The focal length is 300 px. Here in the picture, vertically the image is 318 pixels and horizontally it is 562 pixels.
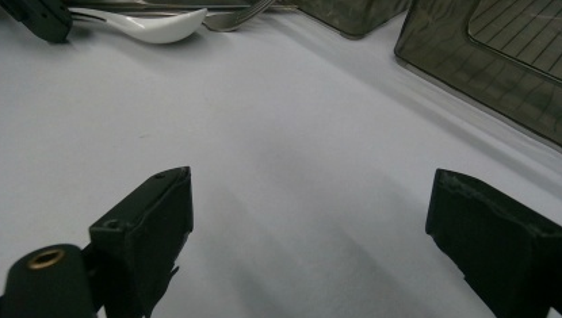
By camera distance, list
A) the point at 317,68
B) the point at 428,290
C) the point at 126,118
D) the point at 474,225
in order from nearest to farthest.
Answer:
the point at 474,225 → the point at 428,290 → the point at 126,118 → the point at 317,68

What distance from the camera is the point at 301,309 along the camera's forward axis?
0.108m

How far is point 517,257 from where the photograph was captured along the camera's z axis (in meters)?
0.062

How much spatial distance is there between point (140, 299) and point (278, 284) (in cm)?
6.2

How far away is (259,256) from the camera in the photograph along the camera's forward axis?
0.119m

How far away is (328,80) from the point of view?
7.24 inches

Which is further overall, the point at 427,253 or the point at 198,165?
the point at 198,165

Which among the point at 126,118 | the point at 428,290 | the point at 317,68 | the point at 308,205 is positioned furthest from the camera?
the point at 317,68

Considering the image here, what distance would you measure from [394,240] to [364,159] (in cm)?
4.3

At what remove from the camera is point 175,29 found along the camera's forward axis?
19.4cm

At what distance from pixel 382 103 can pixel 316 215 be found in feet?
0.274

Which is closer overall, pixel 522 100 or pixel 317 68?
pixel 522 100

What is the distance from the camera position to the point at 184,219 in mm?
83

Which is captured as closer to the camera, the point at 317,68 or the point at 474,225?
the point at 474,225

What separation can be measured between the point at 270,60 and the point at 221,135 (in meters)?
0.070

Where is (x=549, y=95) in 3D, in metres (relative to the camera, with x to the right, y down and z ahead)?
(0.130, -0.031, 0.142)

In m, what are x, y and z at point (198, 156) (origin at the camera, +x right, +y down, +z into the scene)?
(-0.042, -0.001, 0.149)

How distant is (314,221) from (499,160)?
0.331 ft

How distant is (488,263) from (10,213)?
0.180 meters

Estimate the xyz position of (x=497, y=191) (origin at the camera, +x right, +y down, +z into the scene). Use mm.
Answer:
(55, 8, 75)

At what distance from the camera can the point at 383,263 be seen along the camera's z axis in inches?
4.63

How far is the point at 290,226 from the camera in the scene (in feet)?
0.416

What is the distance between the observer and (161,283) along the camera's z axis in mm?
70
